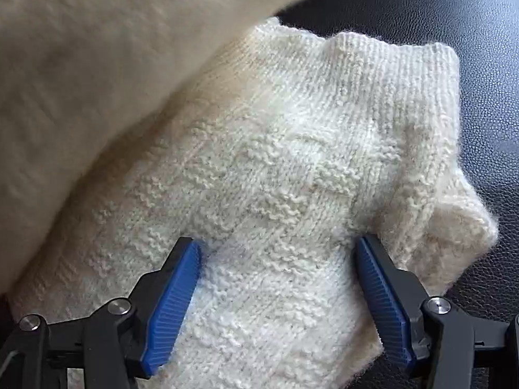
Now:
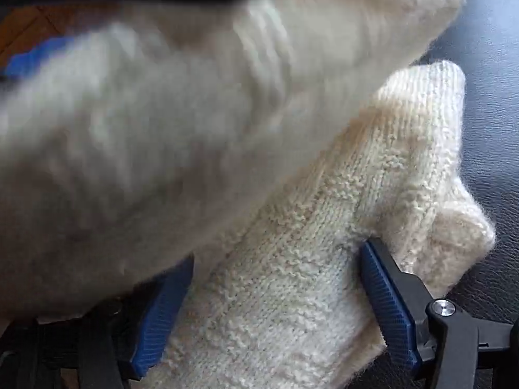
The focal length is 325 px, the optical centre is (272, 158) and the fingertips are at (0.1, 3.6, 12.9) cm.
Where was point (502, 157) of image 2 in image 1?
out of view
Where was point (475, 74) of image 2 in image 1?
[488, 70]
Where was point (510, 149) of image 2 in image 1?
out of view
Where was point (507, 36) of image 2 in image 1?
out of view
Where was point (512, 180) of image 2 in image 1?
out of view
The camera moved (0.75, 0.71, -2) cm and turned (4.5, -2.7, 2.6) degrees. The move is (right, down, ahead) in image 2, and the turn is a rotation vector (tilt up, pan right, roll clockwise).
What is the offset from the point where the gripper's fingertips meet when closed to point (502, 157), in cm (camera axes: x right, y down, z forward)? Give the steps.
Match in image 1: out of view, so can't triangulate
Depth by eye ≈ 14.7 cm
Right of the camera ≈ 12.8 cm
Down from the camera ≈ 0.0 cm
From the fingertips = (right, down, depth) - fingertips = (12.8, 0.0, 14.7) - (0.1, 3.6, 12.9) = (12.7, -3.6, 1.8) cm
Would closing now pinch that exact spot? no
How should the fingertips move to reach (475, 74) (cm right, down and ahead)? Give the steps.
Match in image 1: (488, 70)
Lens distortion: too large to triangulate
Depth by eye ≈ 19.0 cm
Right of the camera ≈ 14.3 cm
Down from the camera ≈ -5.9 cm
From the fingertips = (right, down, depth) - fingertips = (14.3, -5.9, 19.0) - (0.1, 3.6, 12.9) = (14.2, -9.5, 6.1) cm
Would closing now pinch that exact spot? no
